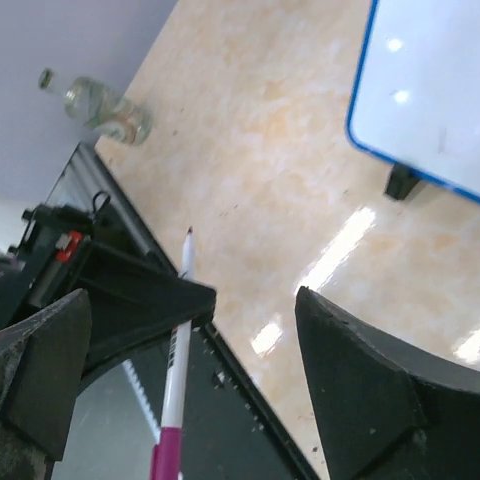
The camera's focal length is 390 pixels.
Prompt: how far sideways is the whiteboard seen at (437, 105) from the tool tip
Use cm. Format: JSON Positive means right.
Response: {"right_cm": 17}

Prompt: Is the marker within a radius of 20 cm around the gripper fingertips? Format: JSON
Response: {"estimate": true}

